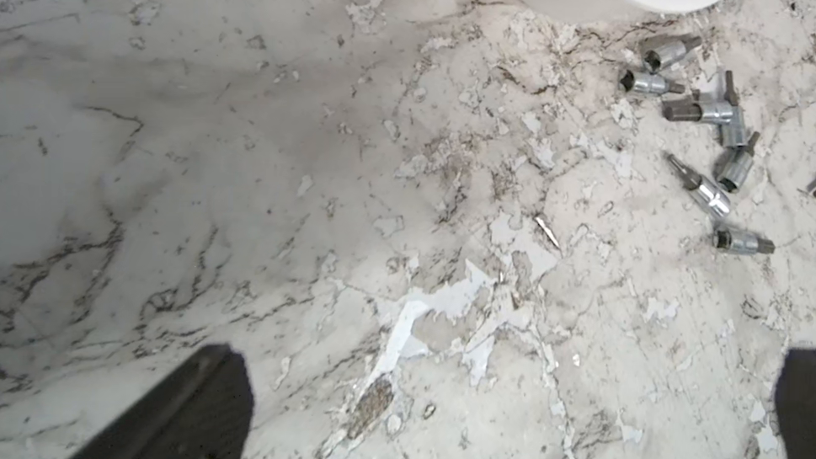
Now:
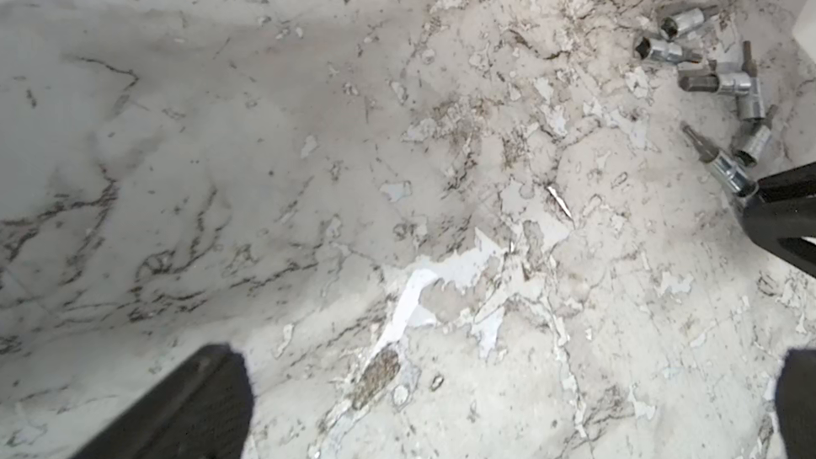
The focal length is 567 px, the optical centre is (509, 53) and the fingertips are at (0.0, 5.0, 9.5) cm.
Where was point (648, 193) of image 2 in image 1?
[633, 221]
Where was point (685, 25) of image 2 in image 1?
[668, 57]
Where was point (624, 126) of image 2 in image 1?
[609, 156]
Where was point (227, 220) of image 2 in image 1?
[227, 258]
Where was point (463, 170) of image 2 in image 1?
[453, 204]
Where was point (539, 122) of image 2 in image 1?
[527, 155]
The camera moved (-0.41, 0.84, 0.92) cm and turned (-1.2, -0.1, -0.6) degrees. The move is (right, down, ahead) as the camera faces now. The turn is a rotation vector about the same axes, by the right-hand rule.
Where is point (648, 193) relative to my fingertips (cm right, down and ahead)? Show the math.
In image 1: (633, 221)
Lens distortion: small, but non-square pixels can throw off triangulation
Depth by eye ≈ 22.6 cm
Right of the camera ≈ 5.5 cm
Down from the camera ≈ 5.2 cm
From the fingertips = (right, down, depth) − fingertips = (5.5, 5.2, 22.6) − (0.0, 5.0, 9.5) = (5.5, 0.2, 13.1) cm
Between the fingers? no
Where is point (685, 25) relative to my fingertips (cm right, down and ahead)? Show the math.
In image 1: (668, 57)
Lens distortion: small, but non-square pixels can throw off triangulation
Depth by eye ≈ 23.8 cm
Right of the camera = (x − centre x) × depth / focal length = (685 − 509) × 23.8 / 567 = 7.4 cm
Down from the camera = (y − centre y) × depth / focal length = (25 − 53) × 23.8 / 567 = -1.2 cm
From the fingertips = (right, down, depth) − fingertips = (7.4, -1.2, 23.8) − (0.0, 5.0, 9.5) = (7.4, -6.2, 14.3) cm
Between the fingers? no
